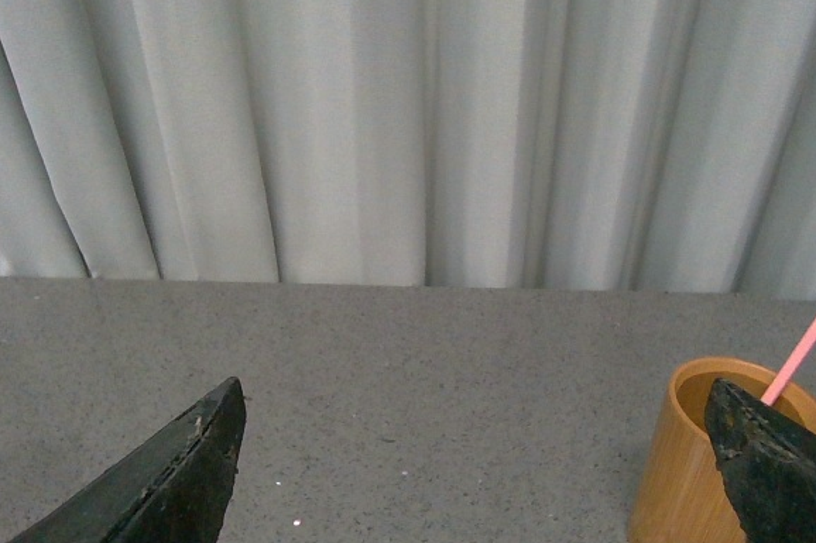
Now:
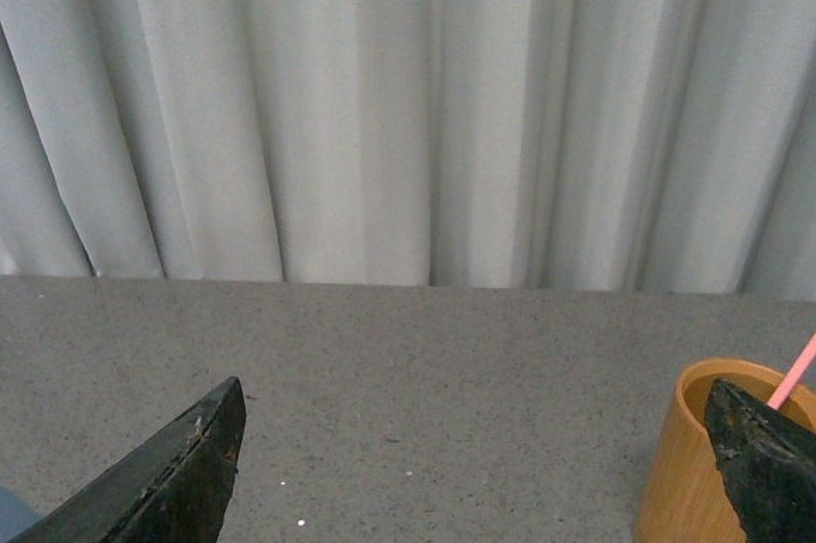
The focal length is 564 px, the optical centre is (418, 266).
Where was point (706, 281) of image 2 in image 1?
[701, 280]
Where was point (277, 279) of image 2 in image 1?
[273, 280]
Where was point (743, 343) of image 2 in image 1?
[737, 342]
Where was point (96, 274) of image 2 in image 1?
[92, 275]
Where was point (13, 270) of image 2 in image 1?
[8, 271]
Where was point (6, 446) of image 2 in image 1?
[1, 448]
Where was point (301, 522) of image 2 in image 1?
[296, 522]
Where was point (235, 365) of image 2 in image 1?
[230, 366]
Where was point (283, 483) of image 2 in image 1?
[278, 483]
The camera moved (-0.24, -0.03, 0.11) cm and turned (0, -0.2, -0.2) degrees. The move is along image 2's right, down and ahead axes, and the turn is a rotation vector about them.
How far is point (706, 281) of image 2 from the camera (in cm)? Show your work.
Match in image 1: (701, 280)
Lens distortion: small
Without the rotation = (701, 280) rotated by (0, 0.2, 0.2) degrees = (703, 281)
Parallax in x = 703 - 706 = -3 px, too small to triangulate
Depth by eye: about 64.3 cm
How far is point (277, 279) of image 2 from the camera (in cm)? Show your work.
Match in image 1: (273, 280)
Lens distortion: small
Without the rotation = (273, 280) rotated by (0, 0.2, 0.2) degrees = (275, 279)
Parallax in x = 275 - 277 = -2 px, too small to triangulate
Depth by eye: about 66.1 cm
